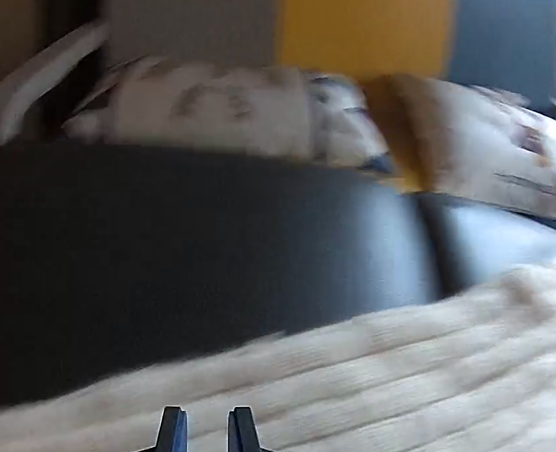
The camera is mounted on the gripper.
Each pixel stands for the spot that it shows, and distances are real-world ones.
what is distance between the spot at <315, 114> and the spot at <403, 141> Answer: 0.299 m.
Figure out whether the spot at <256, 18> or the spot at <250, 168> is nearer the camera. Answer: The spot at <250, 168>.
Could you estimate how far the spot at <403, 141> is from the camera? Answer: 0.823 m.
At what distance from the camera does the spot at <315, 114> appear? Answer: 0.607 m.
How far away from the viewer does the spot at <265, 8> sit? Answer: 0.751 m.
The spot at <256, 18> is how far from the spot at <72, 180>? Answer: 0.650 m.
